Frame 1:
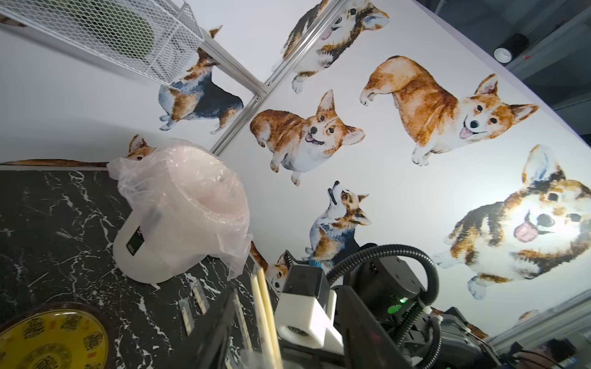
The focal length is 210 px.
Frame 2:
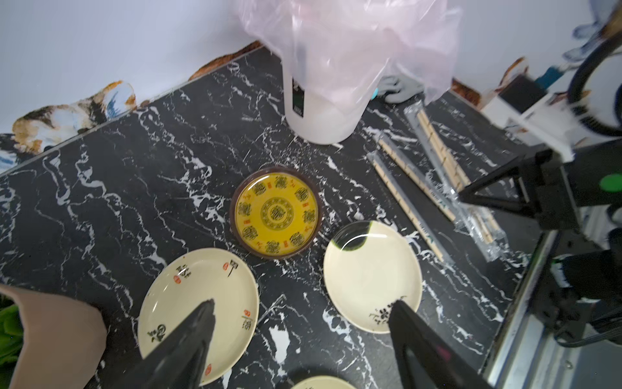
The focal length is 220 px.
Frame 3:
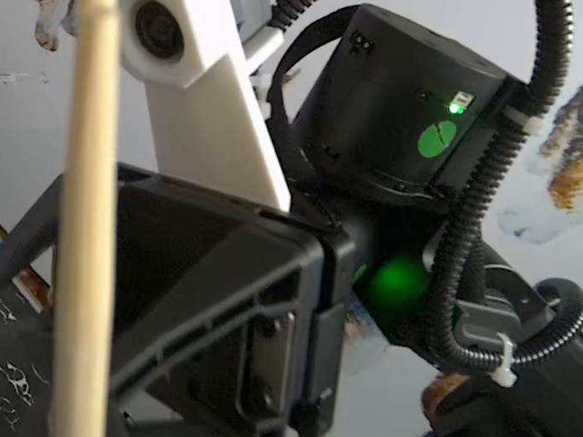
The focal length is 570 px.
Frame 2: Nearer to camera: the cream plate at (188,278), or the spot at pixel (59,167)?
the cream plate at (188,278)
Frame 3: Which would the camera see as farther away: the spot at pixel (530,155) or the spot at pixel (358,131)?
the spot at pixel (530,155)
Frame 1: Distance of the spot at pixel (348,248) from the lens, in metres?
0.733 metres
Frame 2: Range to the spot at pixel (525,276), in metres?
0.359 metres
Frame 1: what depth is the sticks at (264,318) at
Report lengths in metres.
0.116 metres
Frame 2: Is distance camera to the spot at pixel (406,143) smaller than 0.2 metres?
no
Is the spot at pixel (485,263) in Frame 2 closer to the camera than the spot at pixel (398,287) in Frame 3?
no
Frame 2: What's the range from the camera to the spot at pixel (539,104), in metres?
0.216 metres
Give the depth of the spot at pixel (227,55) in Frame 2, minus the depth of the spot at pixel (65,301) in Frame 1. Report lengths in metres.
0.214 metres
